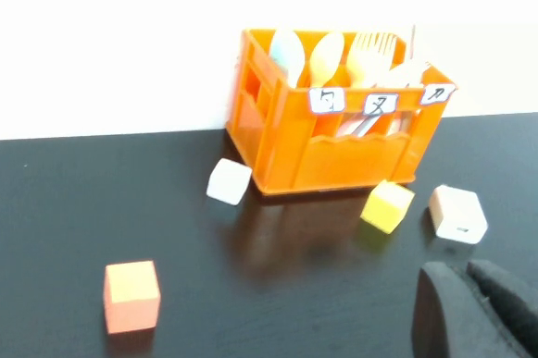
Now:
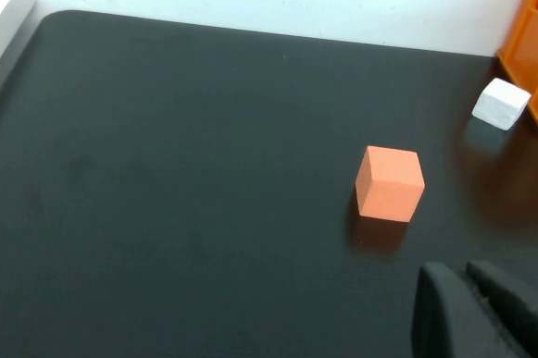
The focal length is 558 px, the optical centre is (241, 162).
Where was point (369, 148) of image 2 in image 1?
[108, 268]
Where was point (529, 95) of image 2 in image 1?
[250, 170]
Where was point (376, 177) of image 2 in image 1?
[116, 299]
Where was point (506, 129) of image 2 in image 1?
[237, 203]
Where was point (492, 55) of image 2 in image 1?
[222, 127]
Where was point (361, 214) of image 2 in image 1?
[110, 332]
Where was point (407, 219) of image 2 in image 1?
[153, 325]
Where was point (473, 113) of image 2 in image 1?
[208, 194]
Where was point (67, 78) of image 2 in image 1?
out of view
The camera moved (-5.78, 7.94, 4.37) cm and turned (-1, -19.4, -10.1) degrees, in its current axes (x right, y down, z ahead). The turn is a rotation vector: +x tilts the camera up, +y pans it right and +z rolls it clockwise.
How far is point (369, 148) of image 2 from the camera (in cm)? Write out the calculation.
Same point in image 1: (108, 268)
Lens distortion: small
Corrected for the turn = (108, 268) rotated by (1, 19.4, 10.1) degrees = (284, 247)
Shift in y = 247 − 148 = 99 px
Pixels from centre = 247 − 162 = 85 px
Depth = (focal length × move down − pixels from centre × move ahead) ÷ shift = (558 × 7.94 − 85 × 4.37) ÷ 99 = (4430.52 − 371.45) ÷ 99 = 4059.07 ÷ 99 = 41.0 cm
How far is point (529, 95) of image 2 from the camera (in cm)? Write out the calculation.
Same point in image 1: (250, 170)
Lens distortion: small
Corrected for the turn = (250, 170) rotated by (1, 19.4, 10.1) degrees = (446, 179)
Shift in y = 179 − 95 = 84 px
Pixels from centre = 179 − 162 = 17 px
Depth = (focal length × move down − pixels from centre × move ahead) ÷ shift = (558 × 7.94 − 17 × 4.37) ÷ 84 = (4430.52 − 74.29) ÷ 84 = 4356.23 ÷ 84 = 51.9 cm
